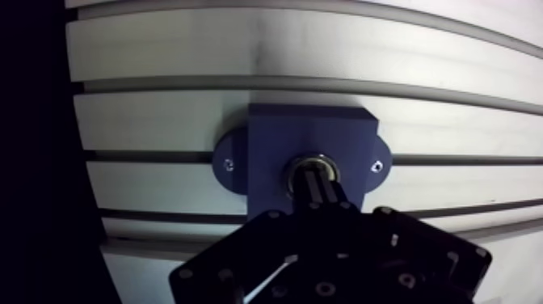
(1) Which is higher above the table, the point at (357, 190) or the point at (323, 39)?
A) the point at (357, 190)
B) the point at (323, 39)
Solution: A
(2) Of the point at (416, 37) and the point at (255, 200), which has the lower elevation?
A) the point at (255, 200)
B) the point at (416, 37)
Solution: B
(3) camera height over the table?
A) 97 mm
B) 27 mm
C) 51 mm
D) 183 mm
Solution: D
